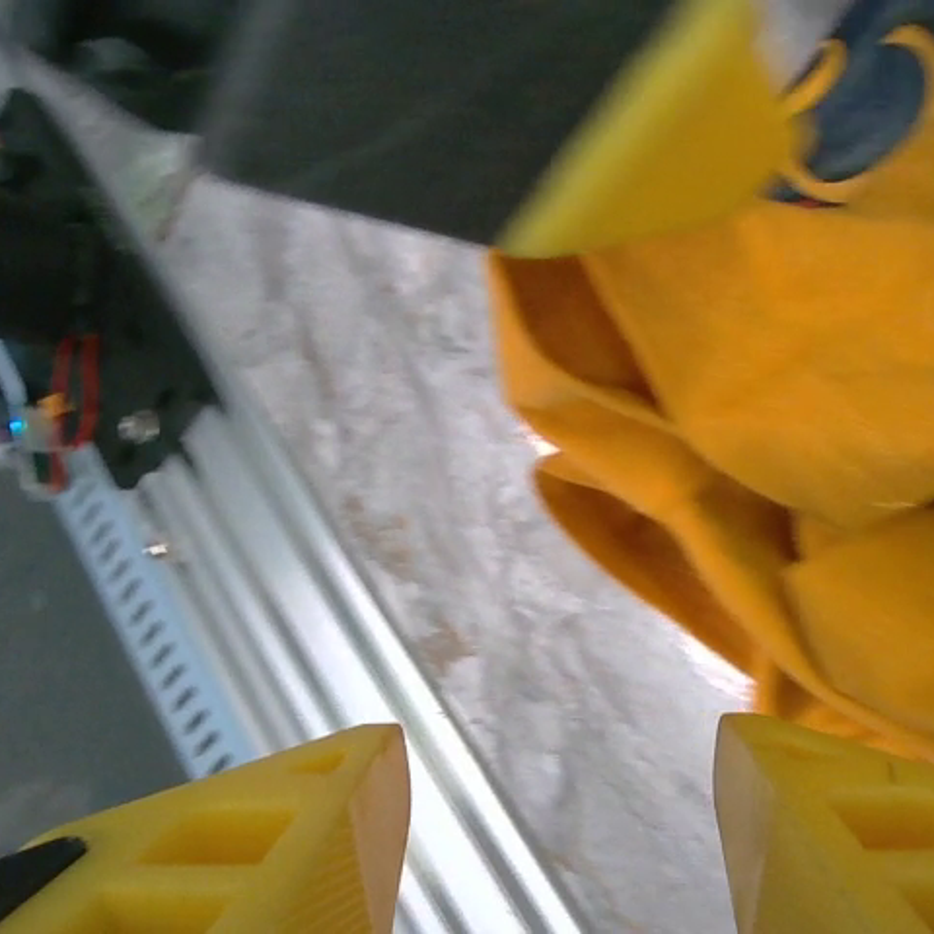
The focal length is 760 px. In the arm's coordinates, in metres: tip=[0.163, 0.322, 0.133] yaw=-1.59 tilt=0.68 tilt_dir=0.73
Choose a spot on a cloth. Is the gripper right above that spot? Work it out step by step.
Cloth: at (864, 436)
Going straight down, the gripper lands at: (780, 616)
Error right in the image ~ 0.030 m
Error up in the image ~ 0.041 m
Image right, in the arm's axes = (cos(yaw), sin(yaw)) = (cos(-1.59), sin(-1.59)) = (-0.019, -1.000)
Image up, in the arm's axes = (-sin(yaw), cos(yaw)) = (1.000, -0.019)
Move = error right * image right + error up * image up = 0.030 * (-0.019, -1.000) + 0.041 * (1.000, -0.019) = (0.040, -0.031) m
Goal = tip + move = (0.163, 0.322) + (0.040, -0.031) = (0.203, 0.291) m
Distance to move = sqrt(0.040**2 + (-0.031)**2) = 0.051 m
Lined up (within 0.02 m)? 0.051 >= 0.02, so no
